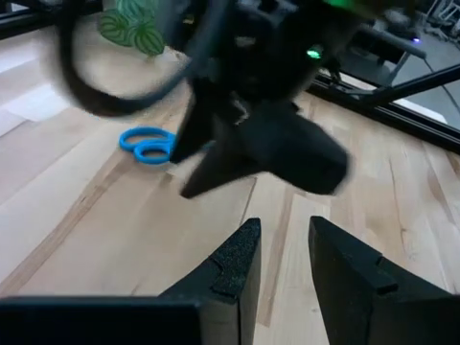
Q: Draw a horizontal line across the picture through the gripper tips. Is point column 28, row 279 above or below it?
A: below
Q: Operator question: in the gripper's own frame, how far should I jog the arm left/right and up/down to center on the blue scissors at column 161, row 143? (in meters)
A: left by 0.112, down by 0.024
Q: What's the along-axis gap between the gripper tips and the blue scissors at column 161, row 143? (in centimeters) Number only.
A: 22.3
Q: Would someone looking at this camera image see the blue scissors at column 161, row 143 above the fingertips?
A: yes
